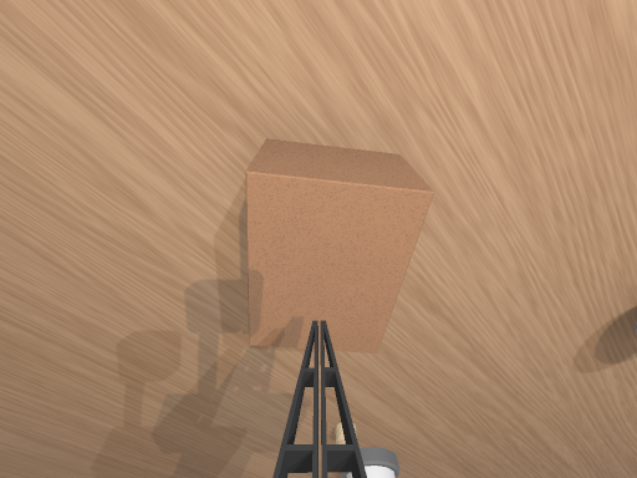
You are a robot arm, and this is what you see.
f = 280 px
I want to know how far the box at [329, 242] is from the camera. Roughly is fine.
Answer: 15 cm, roughly.
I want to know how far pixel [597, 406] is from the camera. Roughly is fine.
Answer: 37 cm, roughly.
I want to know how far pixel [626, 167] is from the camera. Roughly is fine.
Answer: 20 cm, roughly.
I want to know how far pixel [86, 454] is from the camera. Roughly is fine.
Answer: 43 cm, roughly.
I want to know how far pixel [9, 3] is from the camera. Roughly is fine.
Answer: 15 cm, roughly.
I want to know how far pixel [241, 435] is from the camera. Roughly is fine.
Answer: 40 cm, roughly.
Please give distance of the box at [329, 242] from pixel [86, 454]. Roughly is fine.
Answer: I'd say 56 cm.
